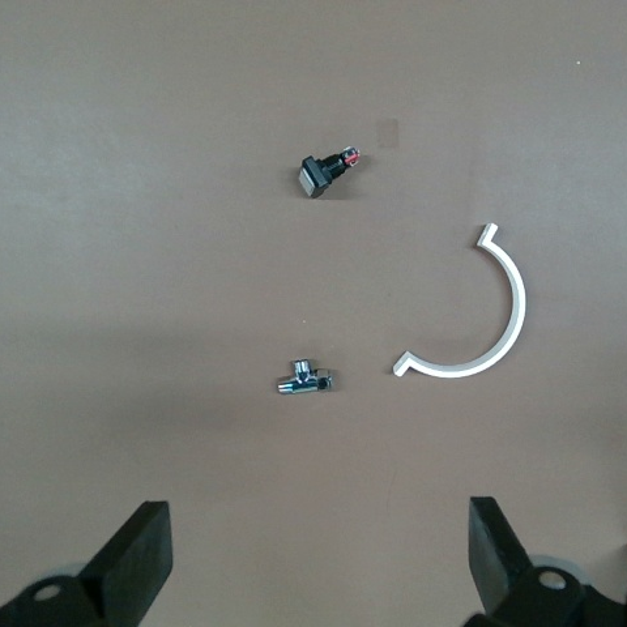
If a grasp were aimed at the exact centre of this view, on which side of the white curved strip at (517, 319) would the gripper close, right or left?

left

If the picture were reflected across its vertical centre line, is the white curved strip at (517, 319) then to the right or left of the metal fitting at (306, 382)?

left

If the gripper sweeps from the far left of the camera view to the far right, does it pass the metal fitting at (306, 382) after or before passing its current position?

before

